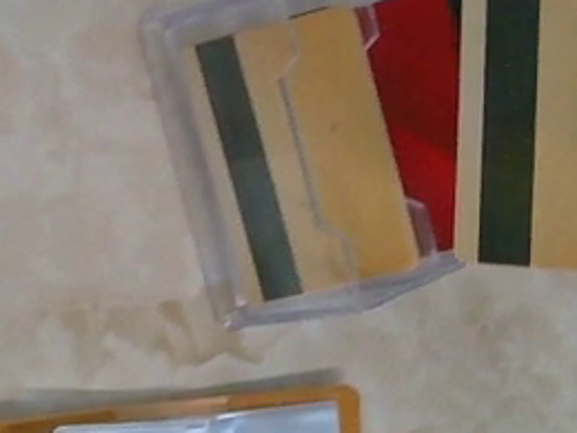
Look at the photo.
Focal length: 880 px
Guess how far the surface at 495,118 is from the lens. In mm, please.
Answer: About 233 mm.
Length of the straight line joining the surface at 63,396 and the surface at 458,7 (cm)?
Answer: Best guess: 17.7 cm.
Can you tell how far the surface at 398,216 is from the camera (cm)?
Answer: 28.2 cm from the camera.
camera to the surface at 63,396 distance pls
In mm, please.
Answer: 248 mm from the camera.
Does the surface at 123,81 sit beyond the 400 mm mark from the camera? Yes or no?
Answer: No.
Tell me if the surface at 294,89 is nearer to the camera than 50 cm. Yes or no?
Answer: Yes.
